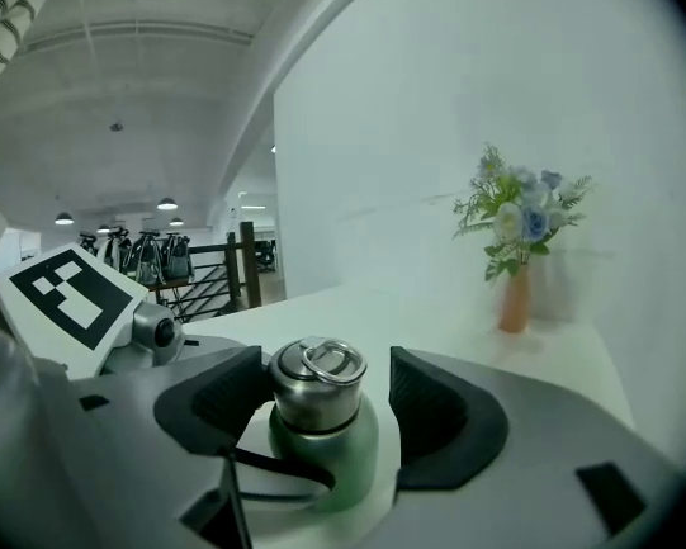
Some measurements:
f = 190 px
camera range to the surface at column 397, row 119 (centimetres)	48.4
camera range to the surface at column 162, row 254 (centimetres)	134.3
camera range to the lid at column 318, row 375 (centimetres)	8.1
camera range to the surface at column 444, row 180 (centimetres)	44.1
camera range to the surface at column 174, row 250 (centimetres)	144.1
camera range to the surface at column 304, row 212 (centimetres)	97.3
the lid at column 318, row 375 → the surface at column 304, row 212 length (centimetres)	98.8
the surface at column 235, row 271 distance from viewpoint (centimetres)	241.3
